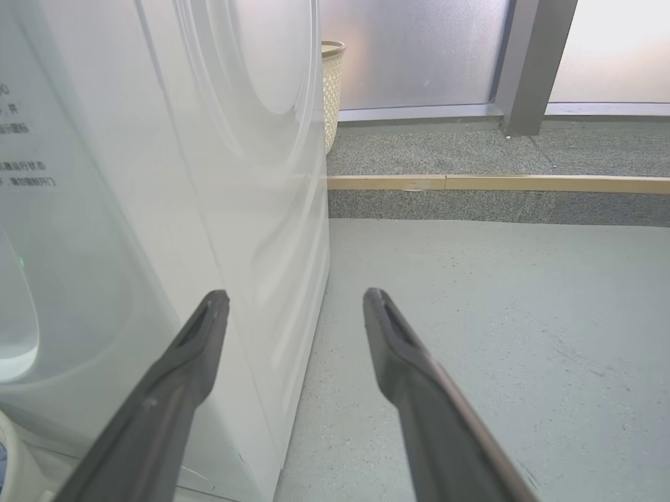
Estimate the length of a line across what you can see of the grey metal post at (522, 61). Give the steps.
Real span ≈ 13.0 cm
Opposite edges: (503, 56), (556, 71)
Apparent span = √((556 − 503)² + (71 − 56)²) = 55 px
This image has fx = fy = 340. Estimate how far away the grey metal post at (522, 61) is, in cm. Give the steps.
Distance = focal length × real span / apparent span = 340 × 13.0 / 55 = 80.4 cm
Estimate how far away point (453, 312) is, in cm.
60.6
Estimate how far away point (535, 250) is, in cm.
70.7
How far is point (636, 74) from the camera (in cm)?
81.4
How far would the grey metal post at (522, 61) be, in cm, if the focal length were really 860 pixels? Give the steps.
Distance = focal length × real span / apparent span = 860 × 13.0 / 55 = 203.3 cm
